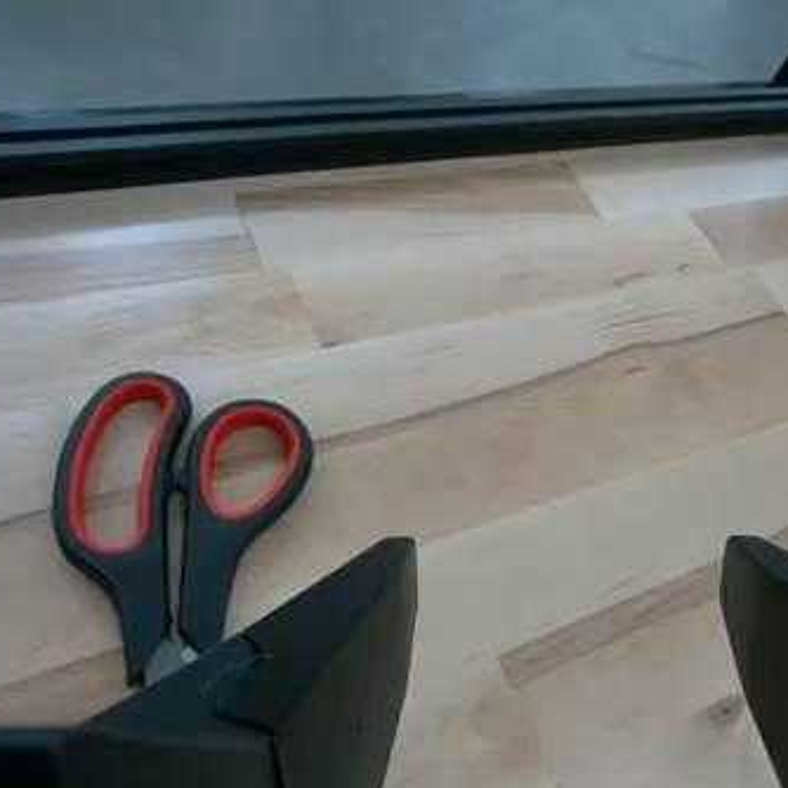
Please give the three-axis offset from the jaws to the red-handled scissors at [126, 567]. Left 4.8 inches / down 2.2 inches / forward 3.8 inches
